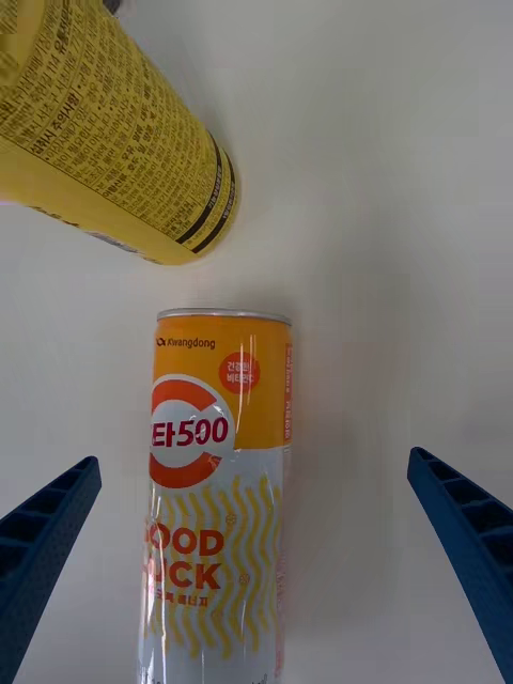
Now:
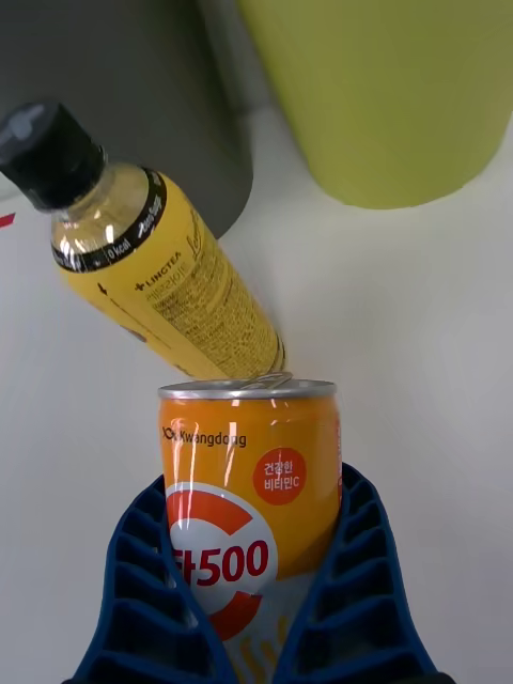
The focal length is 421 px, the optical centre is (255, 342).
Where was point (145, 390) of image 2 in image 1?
[54, 265]
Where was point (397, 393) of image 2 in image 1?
[411, 209]
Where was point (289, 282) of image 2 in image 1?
[228, 61]
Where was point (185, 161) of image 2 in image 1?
out of view
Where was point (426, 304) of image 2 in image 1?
[454, 50]
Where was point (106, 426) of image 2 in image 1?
[14, 323]
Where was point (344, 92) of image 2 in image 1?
out of view
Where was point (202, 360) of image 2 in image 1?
[69, 188]
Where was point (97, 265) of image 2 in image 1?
out of view
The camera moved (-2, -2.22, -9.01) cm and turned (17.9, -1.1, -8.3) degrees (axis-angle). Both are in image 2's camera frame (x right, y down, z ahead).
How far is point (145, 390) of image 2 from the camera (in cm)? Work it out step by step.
Same point in image 1: (54, 265)
Lens distortion: small
With the camera's turn undone = (54, 265) rotated by (-17.9, 1.1, 8.3) degrees = (71, 370)
Disparity in x = 71 - 145 = -74 px
Pixels from centre = 71 - 255 = -184 px
Depth = (focal length * move right - pixels from centre * move ahead) / disparity = (421 * (-2) - (-184) * (-9.01)) / (-74) = (-842 - 1657.84) / (-74) = -2499.84 / (-74) = 33.8 cm
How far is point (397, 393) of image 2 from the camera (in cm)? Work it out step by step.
Same point in image 1: (411, 209)
Lens distortion: small
With the camera's turn undone = (411, 209) rotated by (-17.9, 1.1, 8.3) degrees = (422, 367)
Disparity in y = 367 - 393 = -26 px
Pixels from centre = 367 - 342 = 25 px
Depth = (focal length * move down - pixels from centre * move ahead) / disparity = (421 * (-2.22) - 25 * (-9.01)) / (-26) = (-934.62 - (-225.25)) / (-26) = -709.37 / (-26) = 27.3 cm
